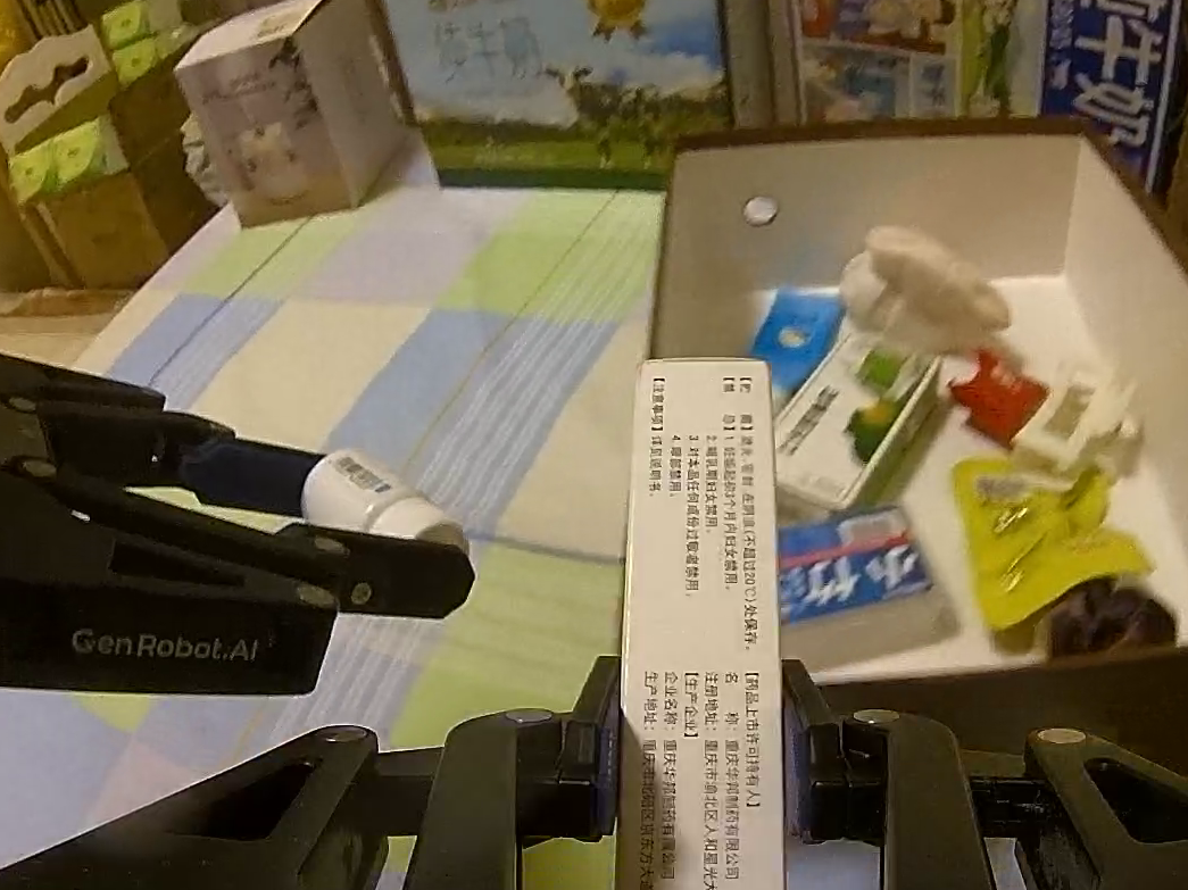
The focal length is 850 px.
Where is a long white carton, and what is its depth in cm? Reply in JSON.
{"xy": [702, 815], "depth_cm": 11.2}
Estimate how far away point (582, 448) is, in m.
0.46
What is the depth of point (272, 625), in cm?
13.7
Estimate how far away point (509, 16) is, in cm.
54.2
